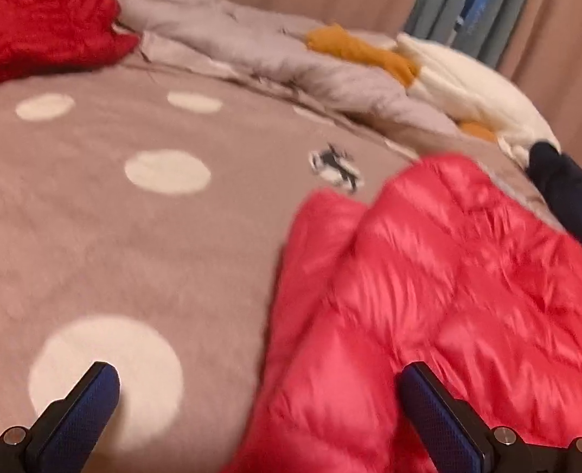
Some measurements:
From where this photo was taken, how far away is the folded dark red puffer jacket seen at (35, 26)?
Options: 16.5 centimeters | 29.7 centimeters | 9.1 centimeters
29.7 centimeters
From where this photo was taken, how far away is the crumpled grey duvet seen at (263, 54)?
Options: 112.0 centimeters | 56.5 centimeters
56.5 centimeters
From where this photo was taken, how far away is the shiny pink quilted puffer jacket seen at (452, 324)?
Options: 12.2 centimeters | 5.9 centimeters
12.2 centimeters
From where this photo was taken, how far away is pixel (114, 207)?
Options: 73.1 centimeters | 19.7 centimeters | 140.9 centimeters | 37.9 centimeters
19.7 centimeters
From where this photo was taken, how far away is pixel (446, 29)?
Options: 35.6 centimeters | 100.1 centimeters | 59.7 centimeters | 167.8 centimeters
100.1 centimeters
